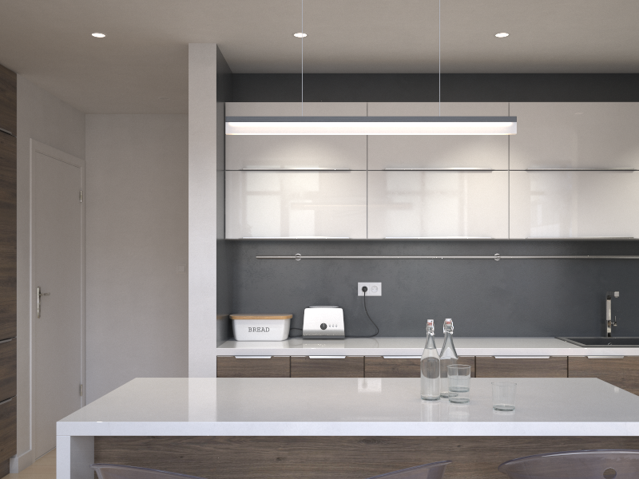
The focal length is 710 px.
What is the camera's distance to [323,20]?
11.5 ft

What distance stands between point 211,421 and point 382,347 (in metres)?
1.92

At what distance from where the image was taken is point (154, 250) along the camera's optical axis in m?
5.67

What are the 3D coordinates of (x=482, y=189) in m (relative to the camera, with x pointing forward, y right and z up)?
(4.10, 0.95, 0.29)

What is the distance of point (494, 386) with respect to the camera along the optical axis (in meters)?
2.16

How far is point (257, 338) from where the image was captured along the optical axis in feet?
13.7

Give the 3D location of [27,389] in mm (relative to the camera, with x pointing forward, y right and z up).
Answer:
(4596, -1887, -969)

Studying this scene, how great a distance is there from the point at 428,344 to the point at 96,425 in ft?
3.49

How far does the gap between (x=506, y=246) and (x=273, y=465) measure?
2.64 meters

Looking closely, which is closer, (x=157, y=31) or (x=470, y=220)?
(x=157, y=31)

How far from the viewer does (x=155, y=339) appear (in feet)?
18.5

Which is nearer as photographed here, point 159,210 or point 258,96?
point 258,96

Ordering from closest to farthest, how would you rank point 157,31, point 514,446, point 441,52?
point 514,446 < point 157,31 < point 441,52

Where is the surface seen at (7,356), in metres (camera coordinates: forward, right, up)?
(4.33, -1.90, -0.71)

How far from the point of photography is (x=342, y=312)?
4.24 metres

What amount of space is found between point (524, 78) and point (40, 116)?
320cm

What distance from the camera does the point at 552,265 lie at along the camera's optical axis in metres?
4.39

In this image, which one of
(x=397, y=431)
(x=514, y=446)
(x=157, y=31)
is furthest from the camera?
(x=157, y=31)

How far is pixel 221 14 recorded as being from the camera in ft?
11.3

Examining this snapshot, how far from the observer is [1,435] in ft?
13.9

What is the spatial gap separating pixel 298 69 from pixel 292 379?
227 cm

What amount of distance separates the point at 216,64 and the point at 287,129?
1625 millimetres
